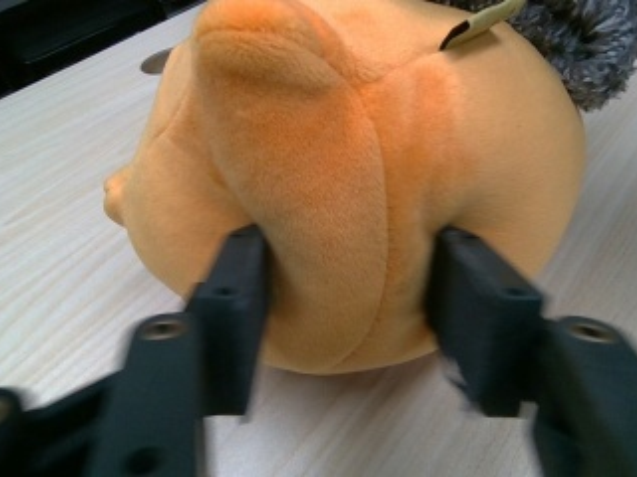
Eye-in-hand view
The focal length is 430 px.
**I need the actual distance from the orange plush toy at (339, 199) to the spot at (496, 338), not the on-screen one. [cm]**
About 4.2 centimetres.

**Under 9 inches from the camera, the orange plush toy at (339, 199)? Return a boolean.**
true

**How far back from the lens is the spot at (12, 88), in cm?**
Depth: 116.4 centimetres.

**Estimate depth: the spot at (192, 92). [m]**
I'd say 0.090 metres.

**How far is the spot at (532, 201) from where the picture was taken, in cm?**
I'd estimate 9.8 centimetres.

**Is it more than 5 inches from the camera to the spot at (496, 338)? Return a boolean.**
false

